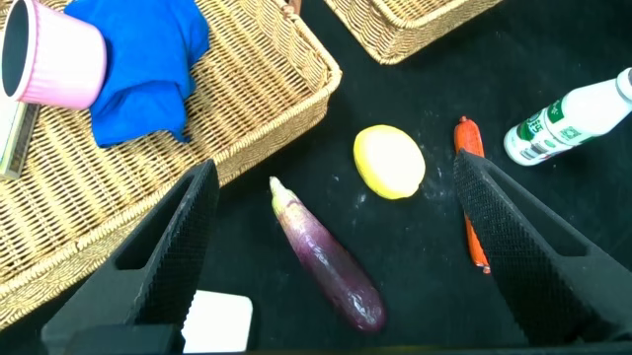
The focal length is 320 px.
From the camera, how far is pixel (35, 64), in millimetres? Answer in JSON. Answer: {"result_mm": 244}
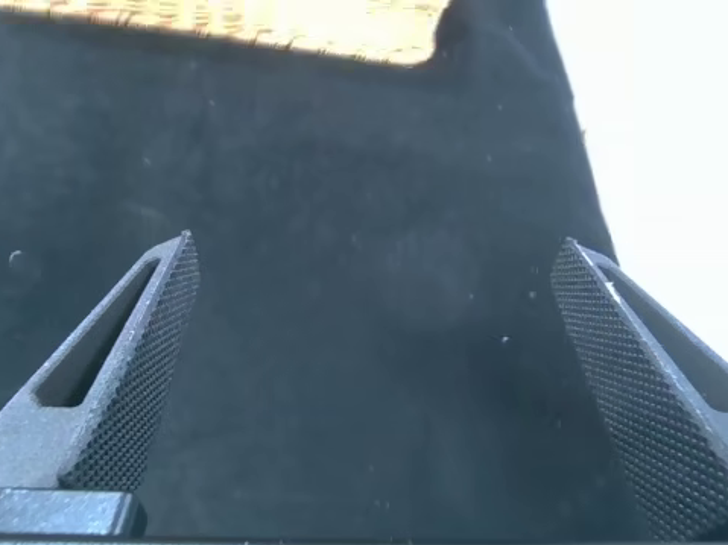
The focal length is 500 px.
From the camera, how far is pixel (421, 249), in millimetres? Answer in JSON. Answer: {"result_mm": 367}
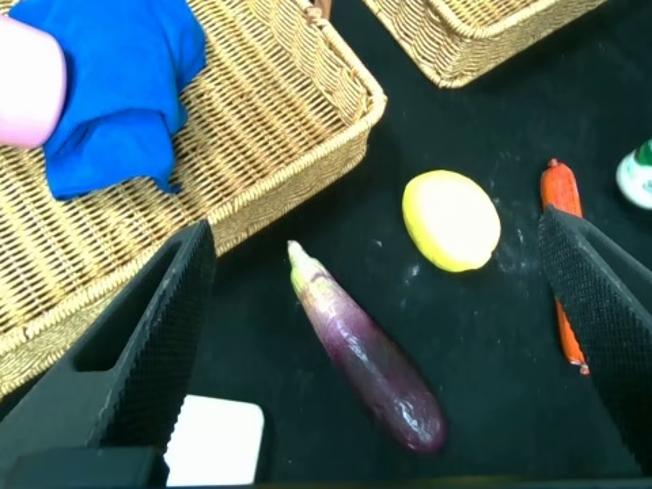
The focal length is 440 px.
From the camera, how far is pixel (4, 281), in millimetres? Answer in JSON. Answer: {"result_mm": 303}
